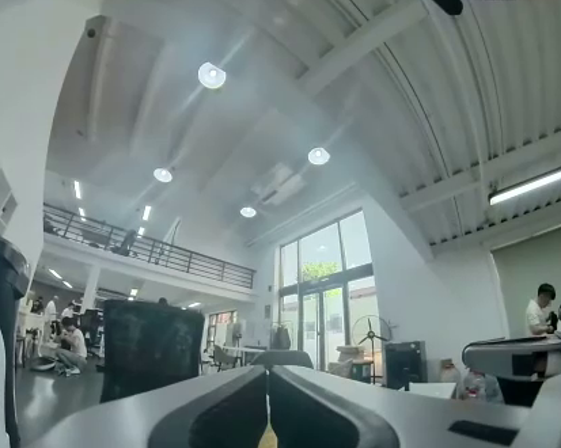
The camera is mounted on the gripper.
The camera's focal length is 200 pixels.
So how far away from us is the spot at (450, 302) in this picture?
A. 43.4 feet B. 20.4 feet C. 9.6 feet
C
What's the length of the vector from the spot at (438, 186) to the spot at (363, 196)?
A. 10.6 feet B. 35.2 feet C. 19.4 feet D. 64.1 feet
A
What's the camera depth reading for the spot at (383, 97)?
A. 2.9 feet B. 4.9 feet C. 8.3 feet D. 1.7 feet
B
